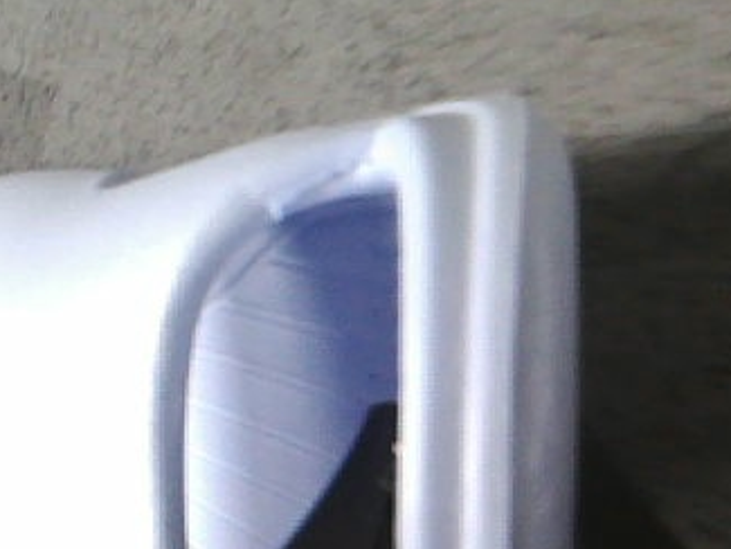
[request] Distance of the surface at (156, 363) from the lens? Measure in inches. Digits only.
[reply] 5.0
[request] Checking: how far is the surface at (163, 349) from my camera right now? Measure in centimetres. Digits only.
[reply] 12.6
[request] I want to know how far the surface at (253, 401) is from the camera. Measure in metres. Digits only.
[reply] 0.145
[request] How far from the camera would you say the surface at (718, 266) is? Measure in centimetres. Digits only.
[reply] 18.5
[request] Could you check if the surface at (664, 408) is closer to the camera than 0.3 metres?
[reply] yes
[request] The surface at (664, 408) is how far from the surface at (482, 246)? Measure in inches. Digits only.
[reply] 4.6
